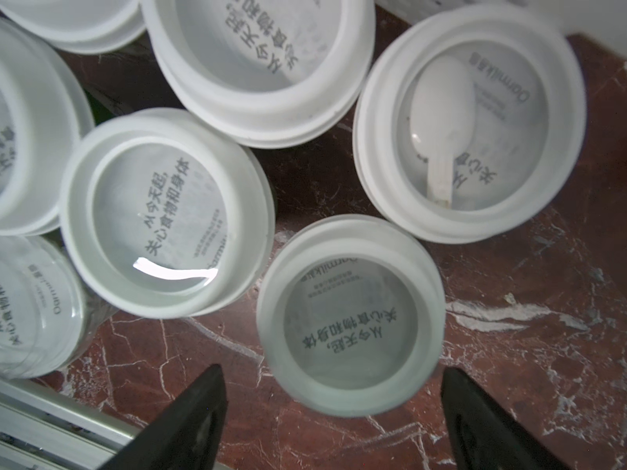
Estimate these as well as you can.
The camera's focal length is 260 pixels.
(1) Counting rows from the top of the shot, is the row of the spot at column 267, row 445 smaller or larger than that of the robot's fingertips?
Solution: The row number is larger for the spot at column 267, row 445.
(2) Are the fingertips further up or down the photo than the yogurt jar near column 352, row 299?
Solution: In the photo, the fingertips appear further down.
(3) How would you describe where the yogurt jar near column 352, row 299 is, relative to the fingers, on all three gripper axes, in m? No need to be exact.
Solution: From the current fingertip position, the yogurt jar near column 352, row 299 is reached by moving 0.01 metres right, 0.02 metres up and 0.02 metres forward.
